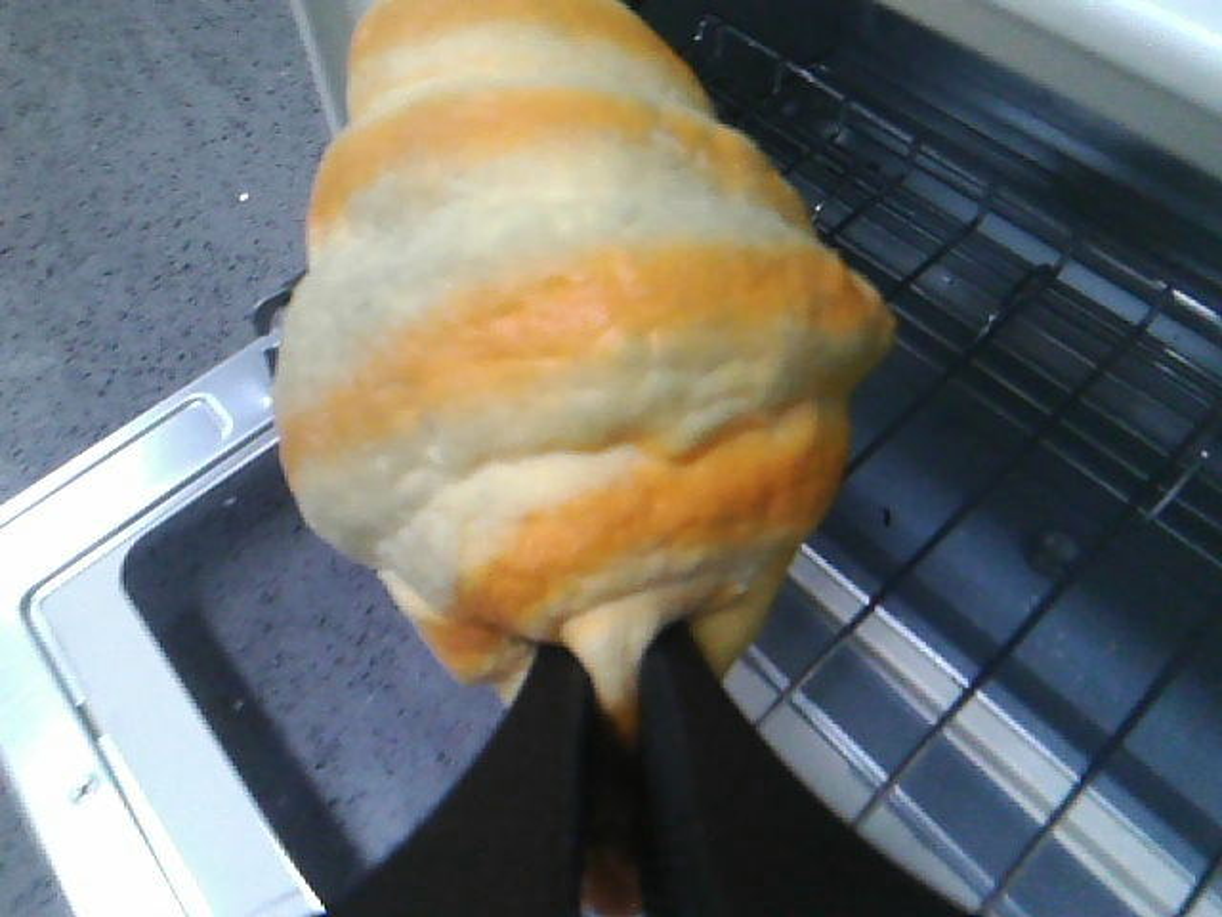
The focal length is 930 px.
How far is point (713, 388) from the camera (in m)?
0.102
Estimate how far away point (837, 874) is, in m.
0.064
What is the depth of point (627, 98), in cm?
11.8
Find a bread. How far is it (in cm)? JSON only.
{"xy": [579, 344], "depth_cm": 9.9}
